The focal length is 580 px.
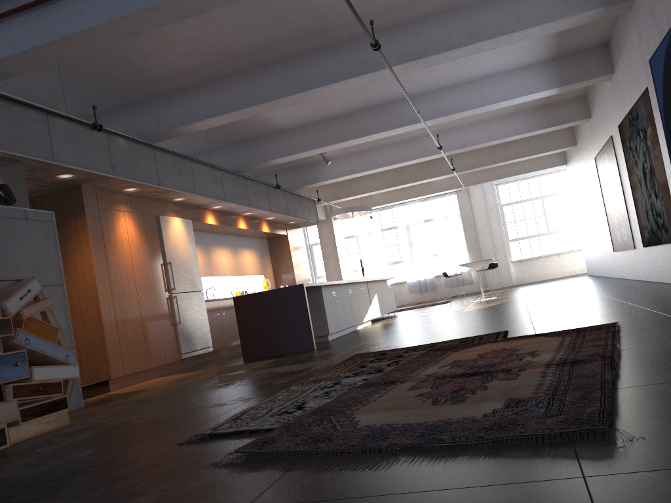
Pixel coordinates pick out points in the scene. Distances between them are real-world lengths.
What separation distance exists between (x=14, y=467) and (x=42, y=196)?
521 cm

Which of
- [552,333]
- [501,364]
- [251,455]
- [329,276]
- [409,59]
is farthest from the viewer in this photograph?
[329,276]

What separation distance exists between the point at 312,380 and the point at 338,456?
2348mm

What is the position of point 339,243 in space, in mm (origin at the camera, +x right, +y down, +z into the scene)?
(-727, -696, 19959)

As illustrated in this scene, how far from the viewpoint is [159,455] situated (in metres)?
3.07

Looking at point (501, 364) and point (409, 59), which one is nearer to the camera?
point (501, 364)

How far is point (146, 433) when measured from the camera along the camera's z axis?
3.81 meters

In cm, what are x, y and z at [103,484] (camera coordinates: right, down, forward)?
(-118, 101, 266)

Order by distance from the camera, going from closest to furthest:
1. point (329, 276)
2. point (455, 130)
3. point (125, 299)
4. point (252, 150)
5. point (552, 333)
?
point (552, 333)
point (125, 299)
point (252, 150)
point (455, 130)
point (329, 276)

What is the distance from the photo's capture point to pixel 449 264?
2133 centimetres

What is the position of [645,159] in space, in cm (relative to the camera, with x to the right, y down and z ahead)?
(422, -155, 861)

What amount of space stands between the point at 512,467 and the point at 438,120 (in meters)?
9.12

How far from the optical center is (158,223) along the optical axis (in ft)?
29.8

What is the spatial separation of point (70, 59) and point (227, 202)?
397cm

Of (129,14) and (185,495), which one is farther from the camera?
(129,14)

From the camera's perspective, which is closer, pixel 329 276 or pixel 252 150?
pixel 252 150

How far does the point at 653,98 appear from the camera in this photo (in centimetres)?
682

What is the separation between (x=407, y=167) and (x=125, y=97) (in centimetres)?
933

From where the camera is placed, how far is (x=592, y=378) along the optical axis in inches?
113

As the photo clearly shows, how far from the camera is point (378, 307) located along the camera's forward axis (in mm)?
13019

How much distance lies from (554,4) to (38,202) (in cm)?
704

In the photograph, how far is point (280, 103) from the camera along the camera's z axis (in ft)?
26.4

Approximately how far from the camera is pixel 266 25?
22.4 ft
